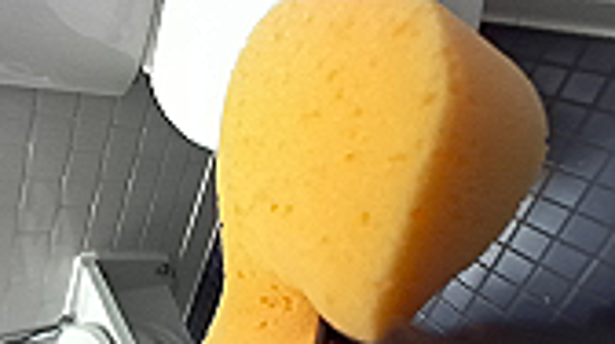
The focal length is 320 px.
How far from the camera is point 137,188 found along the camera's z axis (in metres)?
0.959

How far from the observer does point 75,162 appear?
820 mm

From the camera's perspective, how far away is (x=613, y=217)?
0.480 metres

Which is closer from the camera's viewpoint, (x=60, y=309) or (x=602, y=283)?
(x=602, y=283)

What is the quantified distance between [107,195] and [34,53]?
0.463 meters

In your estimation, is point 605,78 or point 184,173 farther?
point 184,173

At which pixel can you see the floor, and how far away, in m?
(569, 228), 0.513 m

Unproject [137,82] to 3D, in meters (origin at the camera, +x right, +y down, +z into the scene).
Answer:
(-0.424, -0.243, 0.836)

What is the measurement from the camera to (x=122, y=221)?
3.190 feet

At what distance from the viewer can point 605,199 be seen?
48.6cm

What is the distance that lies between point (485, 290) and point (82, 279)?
3.436 feet

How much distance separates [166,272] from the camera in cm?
111.8

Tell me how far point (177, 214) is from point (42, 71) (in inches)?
24.00

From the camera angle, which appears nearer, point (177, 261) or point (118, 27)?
point (118, 27)

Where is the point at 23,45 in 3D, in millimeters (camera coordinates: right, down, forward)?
(-461, -217, 531)

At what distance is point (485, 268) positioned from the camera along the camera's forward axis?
1.939 ft

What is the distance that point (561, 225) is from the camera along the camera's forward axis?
51.9 centimetres

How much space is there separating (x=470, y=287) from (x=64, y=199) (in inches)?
38.80

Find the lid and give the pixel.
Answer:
(192, 64)
